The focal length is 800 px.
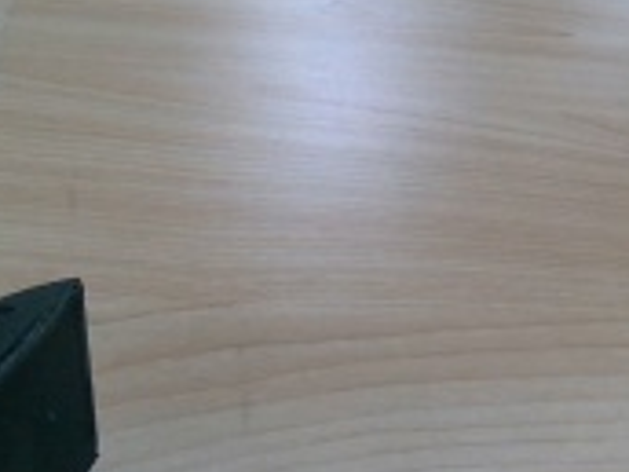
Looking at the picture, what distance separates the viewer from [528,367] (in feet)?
0.69

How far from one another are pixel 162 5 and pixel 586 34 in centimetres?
18.0

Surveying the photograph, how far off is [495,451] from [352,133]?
0.12 m

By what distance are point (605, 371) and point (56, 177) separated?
0.16 m

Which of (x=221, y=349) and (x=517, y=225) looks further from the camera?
(x=517, y=225)

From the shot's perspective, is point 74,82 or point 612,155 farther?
point 612,155

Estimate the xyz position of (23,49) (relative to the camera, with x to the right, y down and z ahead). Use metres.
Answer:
(-0.093, -0.060, 0.262)

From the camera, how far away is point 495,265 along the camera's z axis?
0.24 metres

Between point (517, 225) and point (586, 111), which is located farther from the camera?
point (586, 111)

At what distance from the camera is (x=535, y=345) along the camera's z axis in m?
0.22

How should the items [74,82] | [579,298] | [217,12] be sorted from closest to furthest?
[579,298] → [74,82] → [217,12]

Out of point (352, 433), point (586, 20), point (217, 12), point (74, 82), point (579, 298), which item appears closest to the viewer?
point (352, 433)

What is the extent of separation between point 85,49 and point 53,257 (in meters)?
0.09

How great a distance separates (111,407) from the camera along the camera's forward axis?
7.12 inches

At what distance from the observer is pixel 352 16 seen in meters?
0.32

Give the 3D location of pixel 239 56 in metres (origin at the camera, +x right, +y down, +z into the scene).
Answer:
(-0.026, -0.062, 0.282)

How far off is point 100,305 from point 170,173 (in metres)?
0.05

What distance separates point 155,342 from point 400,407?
63 mm

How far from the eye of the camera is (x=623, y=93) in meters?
0.32

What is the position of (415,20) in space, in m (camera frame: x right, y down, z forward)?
(0.041, -0.086, 0.323)

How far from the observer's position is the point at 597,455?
0.20m

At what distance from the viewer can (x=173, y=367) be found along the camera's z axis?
192 mm

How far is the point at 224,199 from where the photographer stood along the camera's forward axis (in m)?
0.23
